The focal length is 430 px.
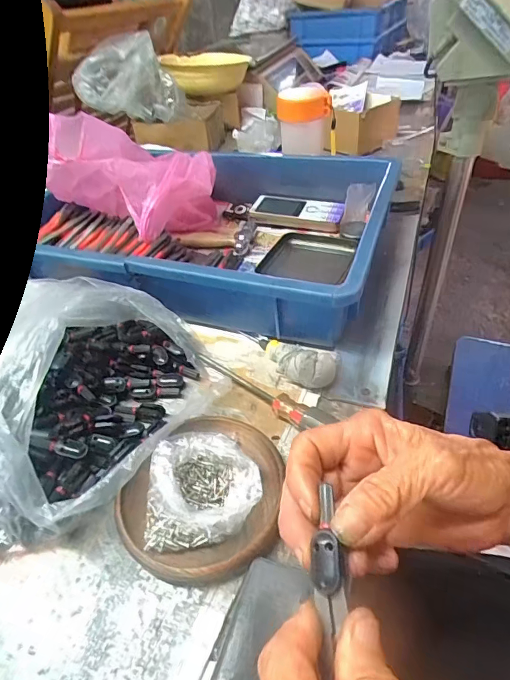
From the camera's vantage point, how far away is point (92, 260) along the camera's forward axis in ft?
1.372

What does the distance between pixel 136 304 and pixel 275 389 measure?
0.144 meters

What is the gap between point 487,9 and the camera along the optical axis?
0.487m

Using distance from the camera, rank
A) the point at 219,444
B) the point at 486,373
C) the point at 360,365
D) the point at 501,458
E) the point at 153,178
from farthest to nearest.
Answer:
the point at 486,373, the point at 153,178, the point at 360,365, the point at 219,444, the point at 501,458

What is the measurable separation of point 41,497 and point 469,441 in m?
0.253

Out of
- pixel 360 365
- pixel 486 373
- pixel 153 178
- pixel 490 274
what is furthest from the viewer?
pixel 490 274

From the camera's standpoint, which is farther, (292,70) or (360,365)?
(292,70)

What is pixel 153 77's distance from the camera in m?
0.737

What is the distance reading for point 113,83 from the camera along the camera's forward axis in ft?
2.324

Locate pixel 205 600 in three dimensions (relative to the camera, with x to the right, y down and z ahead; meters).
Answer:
(-0.029, 0.155, 0.259)

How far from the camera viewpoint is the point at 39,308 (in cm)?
34.1

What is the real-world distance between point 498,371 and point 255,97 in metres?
0.851

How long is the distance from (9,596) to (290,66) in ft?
3.933

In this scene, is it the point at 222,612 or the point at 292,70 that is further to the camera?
the point at 292,70

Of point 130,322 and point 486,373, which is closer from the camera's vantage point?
point 130,322

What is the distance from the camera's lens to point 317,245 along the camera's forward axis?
0.521 meters

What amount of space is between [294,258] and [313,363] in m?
0.207

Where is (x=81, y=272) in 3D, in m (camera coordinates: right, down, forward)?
(-0.174, -0.067, 0.435)

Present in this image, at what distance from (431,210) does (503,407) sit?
0.921 meters

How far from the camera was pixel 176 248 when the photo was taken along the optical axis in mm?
528

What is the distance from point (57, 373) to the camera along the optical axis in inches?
13.89

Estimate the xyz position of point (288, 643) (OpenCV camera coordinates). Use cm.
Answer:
(1.2, 10.5, 15.0)

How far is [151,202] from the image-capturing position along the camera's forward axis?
17.46 inches
